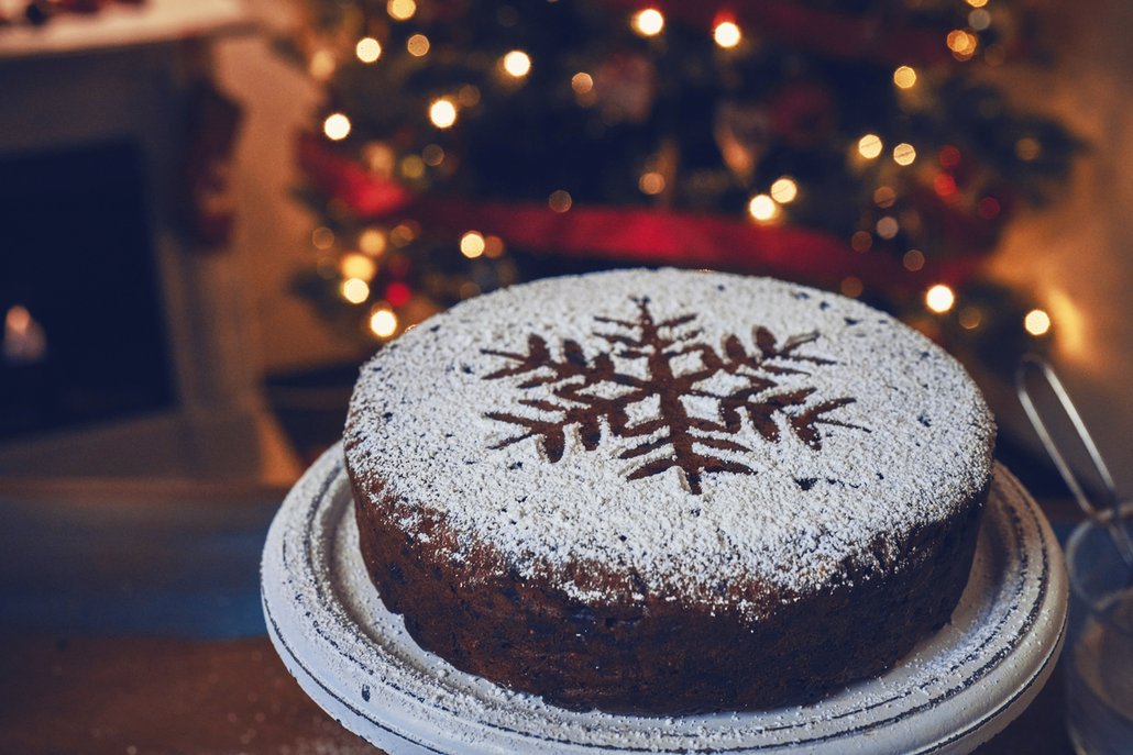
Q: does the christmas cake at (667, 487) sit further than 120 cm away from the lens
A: no
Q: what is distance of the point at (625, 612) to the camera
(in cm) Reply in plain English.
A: It's 53.0 cm away.
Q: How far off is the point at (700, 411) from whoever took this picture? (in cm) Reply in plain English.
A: It's roughly 58.2 cm from the lens.
